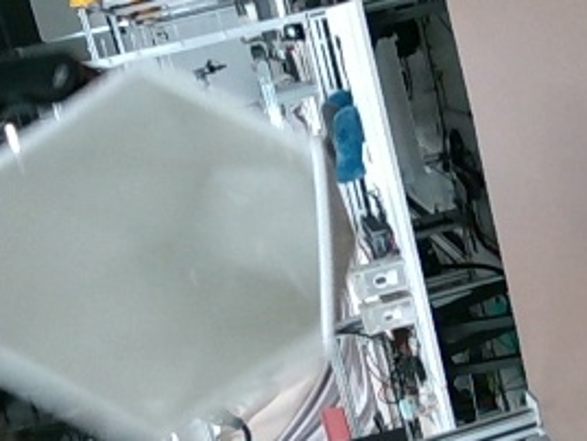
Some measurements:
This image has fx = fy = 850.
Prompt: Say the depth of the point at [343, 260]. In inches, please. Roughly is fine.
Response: 8 inches

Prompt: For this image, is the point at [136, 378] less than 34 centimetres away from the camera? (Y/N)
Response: Y

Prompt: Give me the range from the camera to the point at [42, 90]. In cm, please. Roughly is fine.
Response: 32 centimetres

